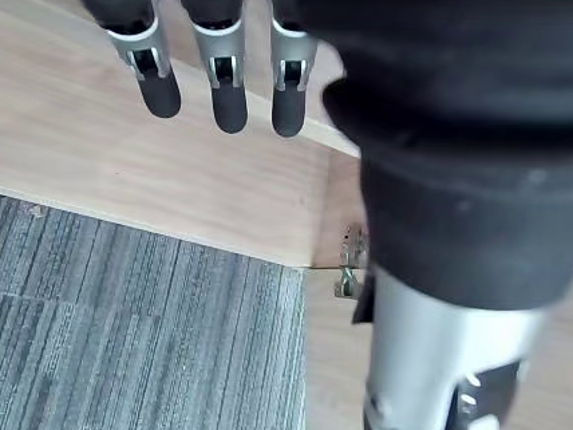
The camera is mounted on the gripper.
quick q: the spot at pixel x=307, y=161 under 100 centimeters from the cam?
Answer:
Yes.
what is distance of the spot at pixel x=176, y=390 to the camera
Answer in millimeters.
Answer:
Around 597 millimeters.
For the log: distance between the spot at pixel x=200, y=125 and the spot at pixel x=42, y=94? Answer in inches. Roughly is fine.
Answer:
Around 8 inches.
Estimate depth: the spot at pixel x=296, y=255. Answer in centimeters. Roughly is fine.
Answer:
Around 67 centimeters.
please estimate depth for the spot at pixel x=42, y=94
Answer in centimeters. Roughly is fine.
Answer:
Around 50 centimeters.
